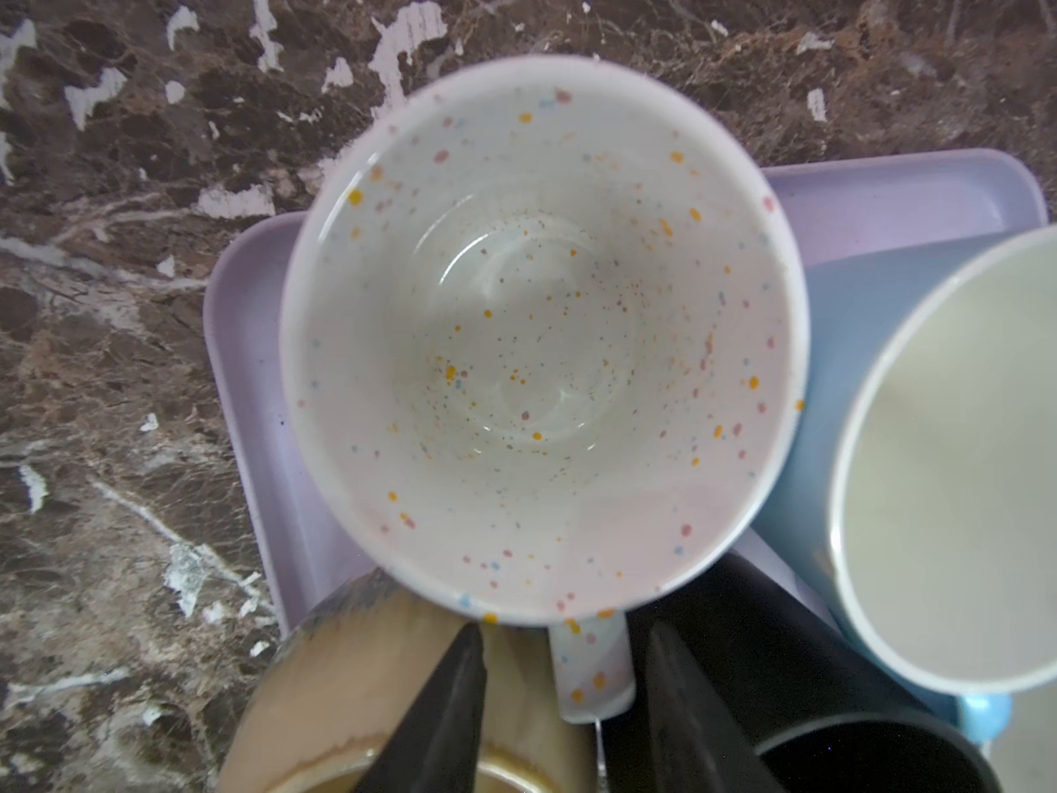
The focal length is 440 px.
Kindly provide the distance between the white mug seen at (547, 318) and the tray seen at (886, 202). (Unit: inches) 5.5 inches
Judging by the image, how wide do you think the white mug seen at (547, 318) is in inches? 3.4 inches
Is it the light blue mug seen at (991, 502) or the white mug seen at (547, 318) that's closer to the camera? The light blue mug
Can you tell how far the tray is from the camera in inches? 6.8 inches
